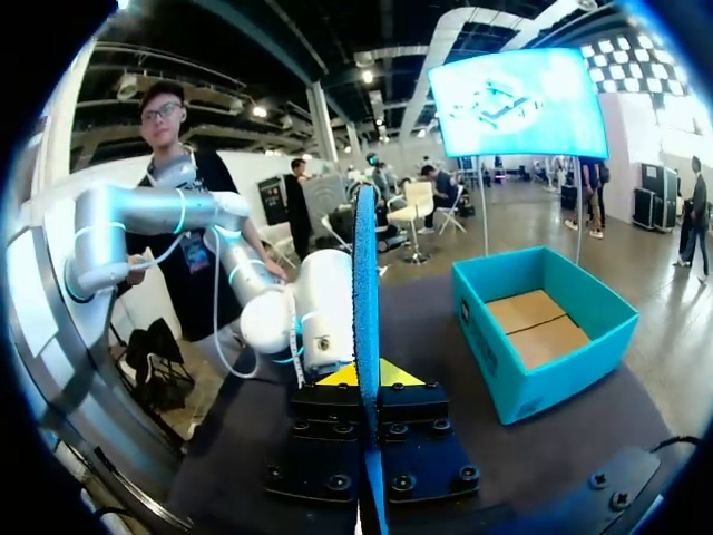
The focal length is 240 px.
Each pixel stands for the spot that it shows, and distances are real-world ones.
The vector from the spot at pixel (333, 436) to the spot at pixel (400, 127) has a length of 7.40 m.
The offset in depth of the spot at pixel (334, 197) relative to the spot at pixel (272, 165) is -1.90 m.
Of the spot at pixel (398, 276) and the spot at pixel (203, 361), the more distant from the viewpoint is the spot at pixel (398, 276).
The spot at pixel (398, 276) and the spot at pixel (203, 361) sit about 2.34 m from each other.
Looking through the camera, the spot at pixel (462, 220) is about 4.26 m away.
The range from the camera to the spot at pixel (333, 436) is 0.06 m.
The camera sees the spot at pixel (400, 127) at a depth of 5.96 m.
